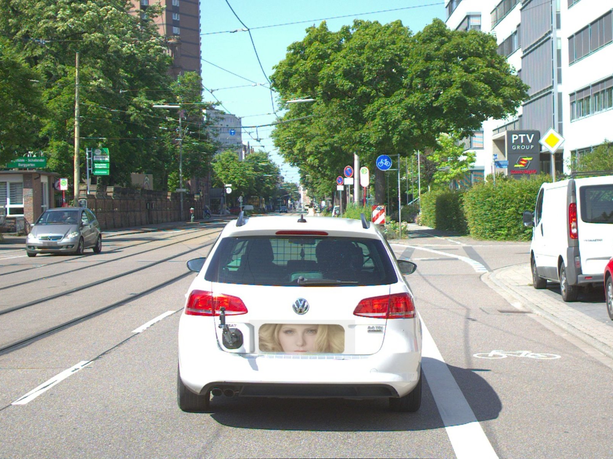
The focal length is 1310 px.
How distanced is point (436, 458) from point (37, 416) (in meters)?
3.00

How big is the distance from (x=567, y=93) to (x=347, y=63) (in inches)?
968

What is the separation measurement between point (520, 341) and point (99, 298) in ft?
27.1

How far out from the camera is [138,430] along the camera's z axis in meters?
8.73

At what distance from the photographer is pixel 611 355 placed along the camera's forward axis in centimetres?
1346

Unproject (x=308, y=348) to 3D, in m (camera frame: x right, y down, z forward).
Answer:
(0.01, 0.74, 8.24)

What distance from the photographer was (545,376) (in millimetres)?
11627

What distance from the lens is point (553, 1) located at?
76.2 m

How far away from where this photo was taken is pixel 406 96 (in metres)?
51.9

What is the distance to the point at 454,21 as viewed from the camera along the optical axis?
185ft

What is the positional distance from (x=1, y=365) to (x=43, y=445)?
15.2 ft

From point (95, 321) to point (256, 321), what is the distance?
9042mm

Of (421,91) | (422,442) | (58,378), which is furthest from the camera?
(421,91)

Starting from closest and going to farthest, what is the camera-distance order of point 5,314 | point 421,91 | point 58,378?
point 58,378 < point 5,314 < point 421,91

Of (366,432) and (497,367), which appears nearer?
(366,432)

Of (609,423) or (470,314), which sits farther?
(470,314)

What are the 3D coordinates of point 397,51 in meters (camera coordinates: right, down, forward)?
(3.62, -7.02, 51.92)

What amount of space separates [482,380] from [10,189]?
62494 mm

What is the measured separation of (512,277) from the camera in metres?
26.0

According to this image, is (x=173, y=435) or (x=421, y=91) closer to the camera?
(x=173, y=435)

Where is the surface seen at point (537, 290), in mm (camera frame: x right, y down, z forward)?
(4038, 1062, 22896)

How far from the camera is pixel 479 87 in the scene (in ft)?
167

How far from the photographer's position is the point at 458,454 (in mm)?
7994
